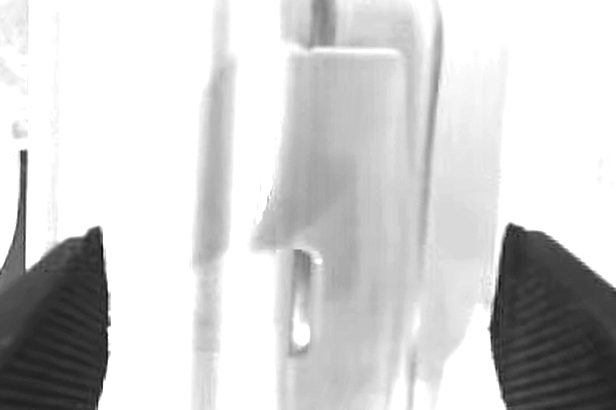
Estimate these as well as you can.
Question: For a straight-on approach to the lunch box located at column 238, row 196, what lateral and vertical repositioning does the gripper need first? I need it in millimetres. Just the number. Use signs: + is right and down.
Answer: [-10, -8]

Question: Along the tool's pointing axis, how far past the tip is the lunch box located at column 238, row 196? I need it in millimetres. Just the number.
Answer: 13

